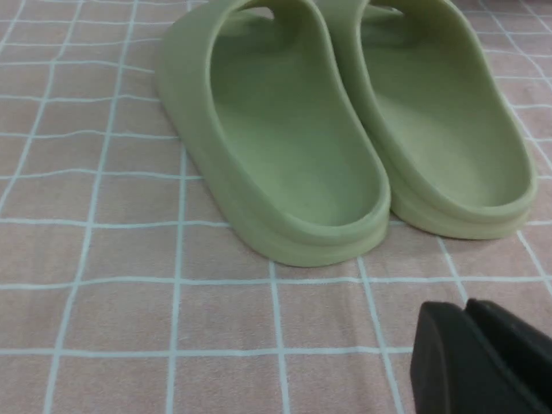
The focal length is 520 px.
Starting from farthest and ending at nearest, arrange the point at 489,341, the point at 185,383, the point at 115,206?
the point at 115,206
the point at 185,383
the point at 489,341

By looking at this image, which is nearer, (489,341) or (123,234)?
(489,341)

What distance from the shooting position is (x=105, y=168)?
0.31 metres

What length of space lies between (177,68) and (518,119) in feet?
0.81

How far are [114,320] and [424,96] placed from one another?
250 mm

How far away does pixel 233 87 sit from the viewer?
0.37 meters

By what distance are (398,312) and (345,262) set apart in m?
0.04

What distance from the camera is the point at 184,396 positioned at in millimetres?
215

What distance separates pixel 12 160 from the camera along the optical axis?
12.27 inches

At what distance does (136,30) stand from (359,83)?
0.22m

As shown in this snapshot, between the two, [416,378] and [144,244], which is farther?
[144,244]

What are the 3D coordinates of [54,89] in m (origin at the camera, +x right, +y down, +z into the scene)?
(-0.159, -0.084, 0.369)

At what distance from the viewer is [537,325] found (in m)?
0.26

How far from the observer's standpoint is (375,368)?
0.23 metres

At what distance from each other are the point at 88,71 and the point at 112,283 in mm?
206

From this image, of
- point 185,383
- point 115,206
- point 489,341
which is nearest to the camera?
point 489,341

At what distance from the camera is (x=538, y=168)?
347 mm

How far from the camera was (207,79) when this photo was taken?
0.29m

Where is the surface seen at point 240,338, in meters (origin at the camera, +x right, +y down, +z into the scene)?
(-0.016, 0.061, 0.237)

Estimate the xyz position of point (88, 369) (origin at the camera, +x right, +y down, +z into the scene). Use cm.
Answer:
(-8.0, 7.0, 22.0)

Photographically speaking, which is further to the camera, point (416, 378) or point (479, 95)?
point (479, 95)

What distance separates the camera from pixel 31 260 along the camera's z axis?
0.849 ft

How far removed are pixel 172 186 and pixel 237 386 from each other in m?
0.13
